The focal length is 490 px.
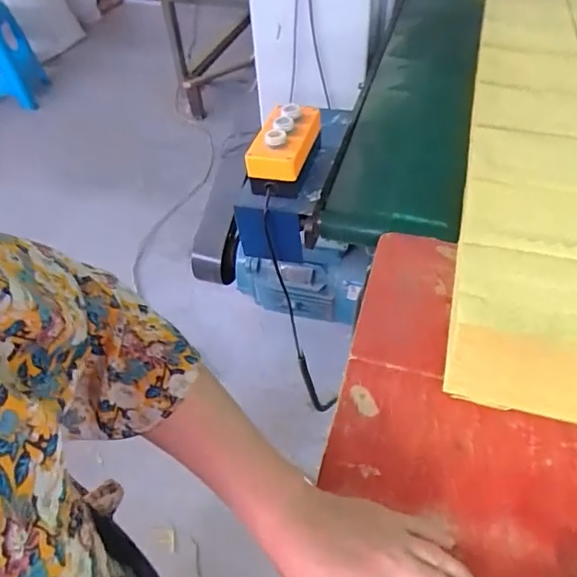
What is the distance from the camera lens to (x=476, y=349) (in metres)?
0.443

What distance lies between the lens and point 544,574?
1.280 feet

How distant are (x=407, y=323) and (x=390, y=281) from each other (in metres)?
0.070

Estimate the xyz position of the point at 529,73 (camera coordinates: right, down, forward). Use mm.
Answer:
(362, -323, 712)

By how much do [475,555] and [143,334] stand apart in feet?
1.075

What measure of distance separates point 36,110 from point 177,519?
2.089 meters

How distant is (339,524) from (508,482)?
0.182 metres

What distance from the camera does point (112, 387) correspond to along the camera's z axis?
1.178 feet

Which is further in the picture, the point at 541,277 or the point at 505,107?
the point at 505,107

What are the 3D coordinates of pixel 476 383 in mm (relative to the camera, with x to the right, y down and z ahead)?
(187, 95, 477)

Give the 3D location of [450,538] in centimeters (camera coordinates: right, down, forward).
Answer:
(13.6, 21.0, 40.3)

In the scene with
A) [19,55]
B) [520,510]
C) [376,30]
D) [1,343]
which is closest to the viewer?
[1,343]

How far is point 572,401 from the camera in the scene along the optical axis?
452 mm

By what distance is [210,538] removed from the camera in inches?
49.90

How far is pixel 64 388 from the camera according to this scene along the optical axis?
1.021 feet

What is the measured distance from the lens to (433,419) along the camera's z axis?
48.8 cm

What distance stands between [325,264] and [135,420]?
37.35 inches

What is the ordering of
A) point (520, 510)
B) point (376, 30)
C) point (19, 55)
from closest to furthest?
1. point (520, 510)
2. point (376, 30)
3. point (19, 55)

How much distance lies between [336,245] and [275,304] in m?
0.251

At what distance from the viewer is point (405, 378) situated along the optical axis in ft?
1.707

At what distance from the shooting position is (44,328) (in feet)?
0.886

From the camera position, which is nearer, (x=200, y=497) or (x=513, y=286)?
(x=513, y=286)

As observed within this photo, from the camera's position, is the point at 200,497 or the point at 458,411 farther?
the point at 200,497
